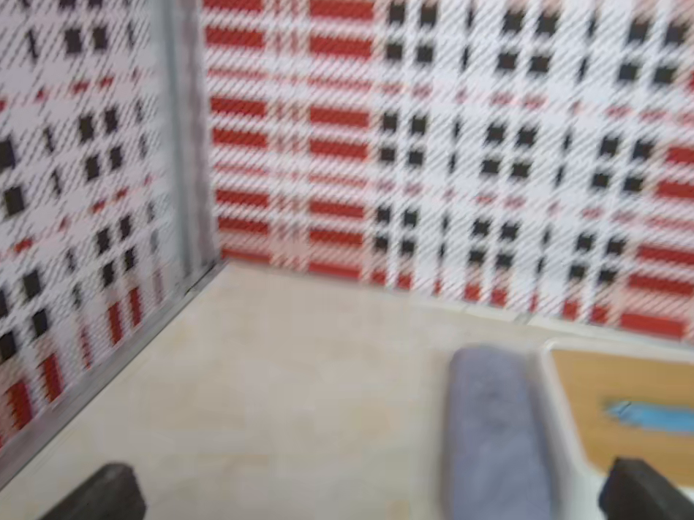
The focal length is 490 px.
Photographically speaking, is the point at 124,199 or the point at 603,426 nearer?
the point at 603,426

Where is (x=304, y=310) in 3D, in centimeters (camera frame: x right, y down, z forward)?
(-4.1, 4.5, 51.1)

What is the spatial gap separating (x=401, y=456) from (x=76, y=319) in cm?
31.8

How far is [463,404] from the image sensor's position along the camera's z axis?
1.164 ft

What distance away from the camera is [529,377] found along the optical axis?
383mm

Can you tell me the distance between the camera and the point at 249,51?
51.3 cm

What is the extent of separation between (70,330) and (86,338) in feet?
0.083

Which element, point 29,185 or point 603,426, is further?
point 29,185

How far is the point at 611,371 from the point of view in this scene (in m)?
0.346

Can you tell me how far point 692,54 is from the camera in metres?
0.413

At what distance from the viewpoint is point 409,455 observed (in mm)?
365

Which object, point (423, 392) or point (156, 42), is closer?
point (423, 392)

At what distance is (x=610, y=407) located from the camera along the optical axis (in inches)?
12.57

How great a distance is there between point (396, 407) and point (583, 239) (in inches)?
10.88

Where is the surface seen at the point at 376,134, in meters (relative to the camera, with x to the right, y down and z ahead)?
(0.033, -0.128, 0.520)

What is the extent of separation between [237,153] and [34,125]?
217 millimetres

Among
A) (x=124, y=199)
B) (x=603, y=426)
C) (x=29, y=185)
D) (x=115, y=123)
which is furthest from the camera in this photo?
(x=124, y=199)

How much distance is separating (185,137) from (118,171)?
3.29 inches

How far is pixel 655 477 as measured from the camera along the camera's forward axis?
89 millimetres

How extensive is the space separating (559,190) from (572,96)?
0.092 meters

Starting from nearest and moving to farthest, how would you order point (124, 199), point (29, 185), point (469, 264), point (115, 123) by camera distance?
point (29, 185) < point (115, 123) < point (124, 199) < point (469, 264)

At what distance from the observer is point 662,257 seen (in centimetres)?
50.5

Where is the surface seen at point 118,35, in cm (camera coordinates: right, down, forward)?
(-21.1, -19.6, 45.0)
